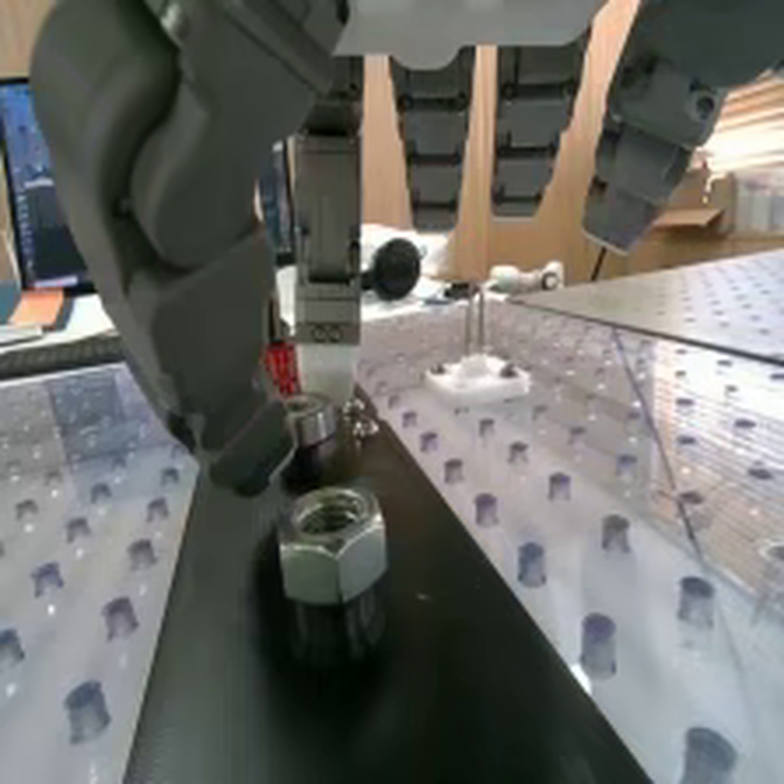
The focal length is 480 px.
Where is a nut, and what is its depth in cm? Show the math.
Pixel: (334, 544)
Opposite edges: (281, 546), (383, 546)
Span in pixels = 383 - 281 = 102 px
Real span ≈ 1.8 cm
Depth = focal length × real span / span in pixels = 480 × 1.8 / 102 = 8.5 cm
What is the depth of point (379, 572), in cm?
8.7
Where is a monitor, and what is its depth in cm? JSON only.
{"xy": [47, 253], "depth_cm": 93.6}
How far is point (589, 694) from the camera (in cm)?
8.2
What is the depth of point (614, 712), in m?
0.08
